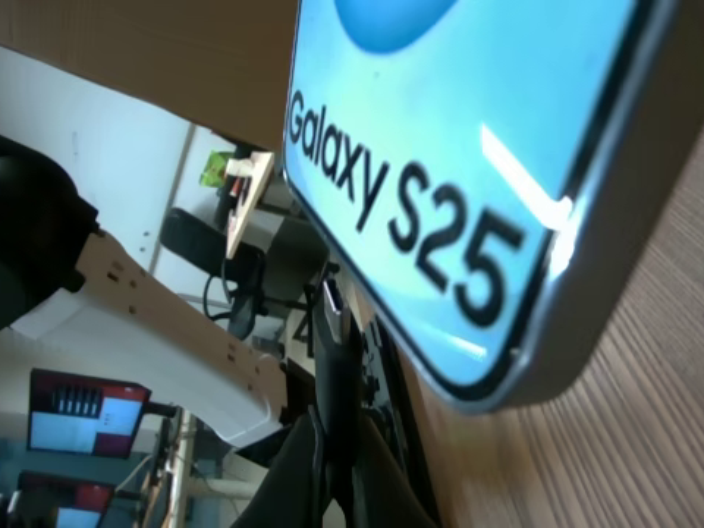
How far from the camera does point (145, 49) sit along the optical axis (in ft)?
2.213

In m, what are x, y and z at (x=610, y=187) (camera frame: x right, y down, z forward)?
(0.016, -0.005, 0.029)

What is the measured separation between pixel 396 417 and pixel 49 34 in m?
0.692

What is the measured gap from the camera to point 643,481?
265 mm

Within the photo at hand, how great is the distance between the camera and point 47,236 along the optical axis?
0.247 meters

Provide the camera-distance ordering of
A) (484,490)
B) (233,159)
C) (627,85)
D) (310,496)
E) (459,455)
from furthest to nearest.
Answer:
(233,159)
(459,455)
(484,490)
(310,496)
(627,85)

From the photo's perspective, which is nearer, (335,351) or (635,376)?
(335,351)

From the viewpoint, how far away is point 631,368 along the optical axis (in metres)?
0.287

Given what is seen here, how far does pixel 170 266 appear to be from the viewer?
2849 millimetres

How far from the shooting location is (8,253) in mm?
219

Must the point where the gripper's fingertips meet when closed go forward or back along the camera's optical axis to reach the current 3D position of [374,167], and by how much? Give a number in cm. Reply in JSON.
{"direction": "back", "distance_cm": 4.2}

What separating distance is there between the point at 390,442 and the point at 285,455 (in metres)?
0.405

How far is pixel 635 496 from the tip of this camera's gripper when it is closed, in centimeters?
25.3

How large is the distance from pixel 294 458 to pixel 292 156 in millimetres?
50

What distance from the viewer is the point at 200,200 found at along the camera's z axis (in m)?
2.648

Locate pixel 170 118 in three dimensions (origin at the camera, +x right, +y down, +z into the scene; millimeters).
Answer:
(-932, -751, 2408)

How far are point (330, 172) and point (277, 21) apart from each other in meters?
0.704

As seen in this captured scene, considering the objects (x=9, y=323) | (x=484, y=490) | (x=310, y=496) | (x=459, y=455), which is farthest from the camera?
(x=459, y=455)

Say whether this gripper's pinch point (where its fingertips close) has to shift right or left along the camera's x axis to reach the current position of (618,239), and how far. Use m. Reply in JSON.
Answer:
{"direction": "right", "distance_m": 0.020}

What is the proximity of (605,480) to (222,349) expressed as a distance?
26.2 centimetres

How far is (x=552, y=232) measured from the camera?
3.1cm

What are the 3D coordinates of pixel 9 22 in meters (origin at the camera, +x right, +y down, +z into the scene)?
(-0.474, -0.334, 0.635)

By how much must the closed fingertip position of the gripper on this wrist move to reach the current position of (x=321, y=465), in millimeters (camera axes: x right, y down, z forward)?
(-1, -3, -21)

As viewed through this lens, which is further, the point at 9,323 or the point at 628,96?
the point at 9,323

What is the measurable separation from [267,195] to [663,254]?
2.409 m

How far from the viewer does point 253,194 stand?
2.043m

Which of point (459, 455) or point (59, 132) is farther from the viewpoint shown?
point (59, 132)
